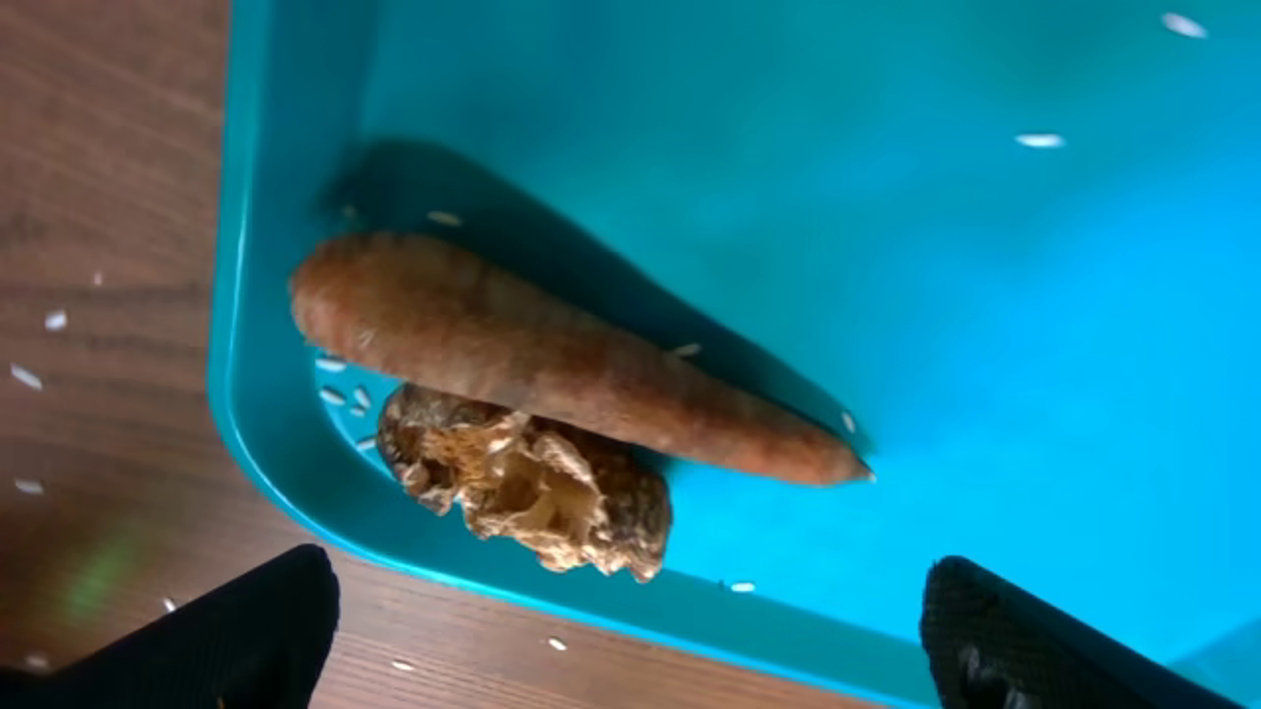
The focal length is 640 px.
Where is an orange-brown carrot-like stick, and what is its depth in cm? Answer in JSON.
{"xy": [404, 304], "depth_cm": 10.7}
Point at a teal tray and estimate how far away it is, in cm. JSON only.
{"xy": [741, 166], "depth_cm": 11.5}
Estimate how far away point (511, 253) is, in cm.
12.7
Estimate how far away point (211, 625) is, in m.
0.069
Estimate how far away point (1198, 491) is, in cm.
15.9
